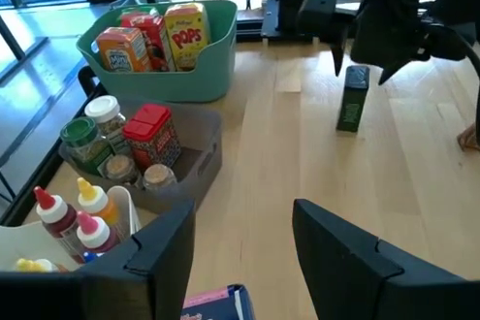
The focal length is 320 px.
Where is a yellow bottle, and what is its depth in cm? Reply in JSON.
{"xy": [98, 206], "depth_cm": 32.9}
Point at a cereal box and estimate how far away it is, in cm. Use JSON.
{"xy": [186, 15], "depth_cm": 56.8}
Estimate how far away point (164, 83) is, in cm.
54.7
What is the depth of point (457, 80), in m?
0.53
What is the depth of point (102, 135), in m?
0.42
